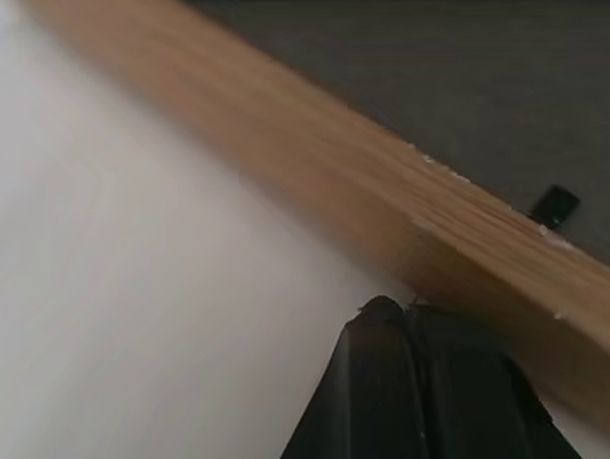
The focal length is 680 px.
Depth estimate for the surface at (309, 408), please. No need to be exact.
About 7 cm.

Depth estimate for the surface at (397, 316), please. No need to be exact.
About 8 cm.

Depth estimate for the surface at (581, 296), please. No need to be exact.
About 8 cm.

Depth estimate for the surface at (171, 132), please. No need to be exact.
About 13 cm.

